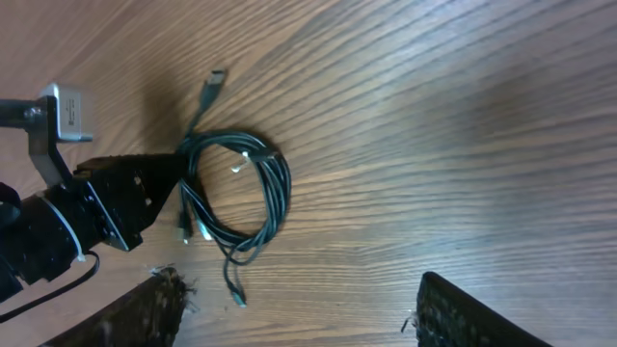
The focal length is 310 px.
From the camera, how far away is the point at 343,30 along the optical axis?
0.22 metres

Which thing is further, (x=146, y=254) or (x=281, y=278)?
(x=146, y=254)

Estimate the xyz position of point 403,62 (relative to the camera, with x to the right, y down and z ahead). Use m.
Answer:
(0.067, -0.075, 0.213)

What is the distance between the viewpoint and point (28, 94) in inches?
17.52

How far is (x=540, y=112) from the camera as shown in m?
0.19

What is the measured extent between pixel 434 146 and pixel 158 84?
0.27 meters

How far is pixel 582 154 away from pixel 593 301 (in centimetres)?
10.6

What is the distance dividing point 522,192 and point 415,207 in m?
0.07

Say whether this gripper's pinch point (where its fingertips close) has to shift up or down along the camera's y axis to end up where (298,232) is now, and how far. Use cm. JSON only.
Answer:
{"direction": "down", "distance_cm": 2.5}

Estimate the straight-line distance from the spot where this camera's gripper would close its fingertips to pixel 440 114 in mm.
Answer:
169

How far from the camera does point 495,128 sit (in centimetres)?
20.3

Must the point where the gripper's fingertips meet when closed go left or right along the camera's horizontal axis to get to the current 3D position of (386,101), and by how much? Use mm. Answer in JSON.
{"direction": "right", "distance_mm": 59}

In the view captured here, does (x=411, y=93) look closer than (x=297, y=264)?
Yes

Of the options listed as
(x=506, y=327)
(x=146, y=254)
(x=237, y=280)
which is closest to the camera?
(x=506, y=327)

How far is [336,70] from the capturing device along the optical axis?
236 millimetres

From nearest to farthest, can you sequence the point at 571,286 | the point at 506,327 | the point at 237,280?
the point at 506,327, the point at 571,286, the point at 237,280

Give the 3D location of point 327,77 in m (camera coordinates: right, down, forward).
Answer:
(0.017, -0.073, 0.241)

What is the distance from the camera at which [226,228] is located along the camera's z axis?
0.35 m

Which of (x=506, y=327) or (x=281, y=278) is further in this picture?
(x=281, y=278)

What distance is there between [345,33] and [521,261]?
20.7 centimetres

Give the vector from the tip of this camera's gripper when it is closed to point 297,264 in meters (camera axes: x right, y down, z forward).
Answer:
(-0.008, 0.061, 0.227)

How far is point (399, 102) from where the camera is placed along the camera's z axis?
0.734 feet

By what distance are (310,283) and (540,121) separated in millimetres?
242

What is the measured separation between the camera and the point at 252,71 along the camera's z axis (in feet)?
0.88

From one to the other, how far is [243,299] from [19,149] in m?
0.46

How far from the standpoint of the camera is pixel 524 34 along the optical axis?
0.590 feet

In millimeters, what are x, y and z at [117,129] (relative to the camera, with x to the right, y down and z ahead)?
(-230, -52, 379)
